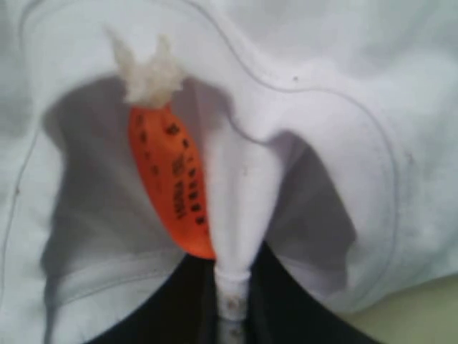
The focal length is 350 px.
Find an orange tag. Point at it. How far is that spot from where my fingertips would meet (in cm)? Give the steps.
Where the fingertips would meet: pixel (232, 250), depth ≈ 12.0 cm
Orange tag: pixel (164, 148), depth ≈ 9.6 cm
Forward = object depth - fingertip depth = 9.6 - 12.0 = -2.4 cm
Right of the fingertips ≈ -1.9 cm
Down from the fingertips ≈ -3.4 cm
Total distance = √(forward² + right² + down²) = √((-2.4)² + (-1.9)² + (-3.4)²) = 4.6 cm
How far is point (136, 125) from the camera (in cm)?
9.6
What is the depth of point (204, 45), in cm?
9.7
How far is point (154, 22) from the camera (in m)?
0.096
